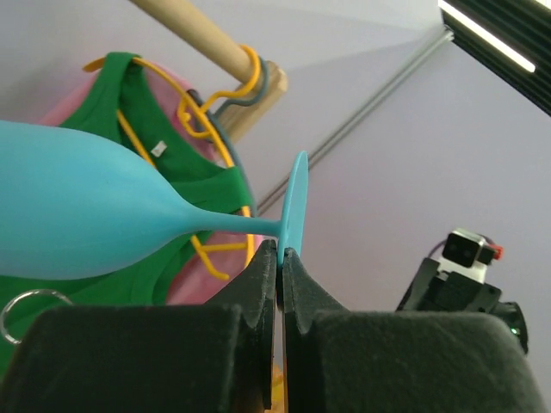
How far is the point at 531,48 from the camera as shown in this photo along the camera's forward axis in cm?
258.3

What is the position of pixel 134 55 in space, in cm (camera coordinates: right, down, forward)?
(-18.3, -19.3, 41.7)

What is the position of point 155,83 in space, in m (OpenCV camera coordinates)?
(-0.159, -0.159, 0.423)

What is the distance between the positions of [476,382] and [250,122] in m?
0.392

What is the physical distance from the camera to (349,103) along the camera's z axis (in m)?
0.944

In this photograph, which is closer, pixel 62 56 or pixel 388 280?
pixel 62 56

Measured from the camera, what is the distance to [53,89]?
480 millimetres

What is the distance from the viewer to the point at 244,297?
0.086 meters

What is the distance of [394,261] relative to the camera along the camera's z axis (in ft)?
2.923

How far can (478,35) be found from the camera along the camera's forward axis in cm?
279.3

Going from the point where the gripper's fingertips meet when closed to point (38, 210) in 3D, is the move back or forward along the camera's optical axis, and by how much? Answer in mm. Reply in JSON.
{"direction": "back", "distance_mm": 28}

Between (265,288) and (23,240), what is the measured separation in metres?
0.097

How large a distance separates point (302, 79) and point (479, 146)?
46.1 centimetres

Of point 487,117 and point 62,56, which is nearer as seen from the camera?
point 62,56

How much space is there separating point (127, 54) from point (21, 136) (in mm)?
352

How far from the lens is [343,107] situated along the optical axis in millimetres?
941

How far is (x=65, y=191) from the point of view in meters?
0.125

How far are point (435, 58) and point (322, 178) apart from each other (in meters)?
0.443

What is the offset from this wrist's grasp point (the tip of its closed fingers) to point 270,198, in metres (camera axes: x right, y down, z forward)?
(-0.031, -0.055, 0.935)

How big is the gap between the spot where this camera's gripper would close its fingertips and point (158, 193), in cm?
6.0

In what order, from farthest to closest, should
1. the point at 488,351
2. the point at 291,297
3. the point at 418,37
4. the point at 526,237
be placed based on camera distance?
the point at 418,37, the point at 526,237, the point at 291,297, the point at 488,351

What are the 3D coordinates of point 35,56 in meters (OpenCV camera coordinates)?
(-0.323, -0.202, 0.437)

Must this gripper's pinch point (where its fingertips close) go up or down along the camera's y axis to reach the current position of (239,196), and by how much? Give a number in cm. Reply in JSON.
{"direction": "up", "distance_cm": 3.2}

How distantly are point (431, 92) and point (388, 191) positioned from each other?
0.283 meters

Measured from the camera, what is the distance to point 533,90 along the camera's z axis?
2.774 m

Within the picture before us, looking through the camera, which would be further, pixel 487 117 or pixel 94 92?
pixel 487 117

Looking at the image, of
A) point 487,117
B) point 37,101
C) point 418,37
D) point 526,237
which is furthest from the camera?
point 418,37
